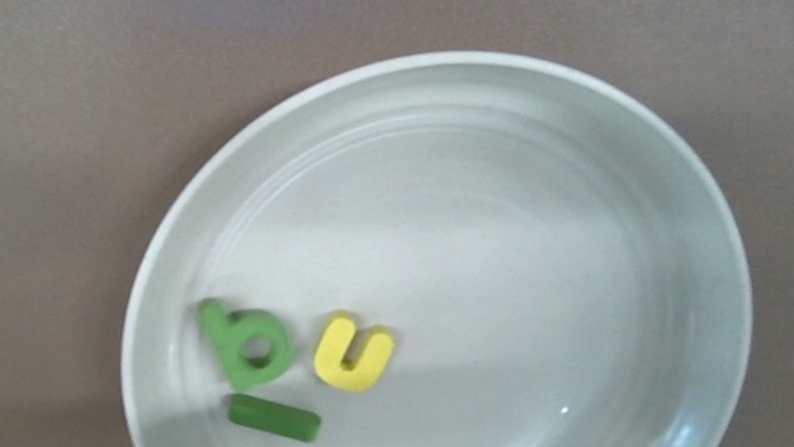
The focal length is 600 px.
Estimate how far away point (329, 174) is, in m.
0.186
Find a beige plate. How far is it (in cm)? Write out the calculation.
Pixel: (586, 145)
Opposite edges: (124, 399), (745, 259)
Size in the image = √((745 − 124)² + (399 − 259)²) = 637 px
Physical size ≈ 19.3 cm
Distance = focal length × physical size / size in the image = 600 × 19.3 / 637 = 18.2 cm
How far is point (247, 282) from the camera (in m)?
0.197
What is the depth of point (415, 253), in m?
0.198
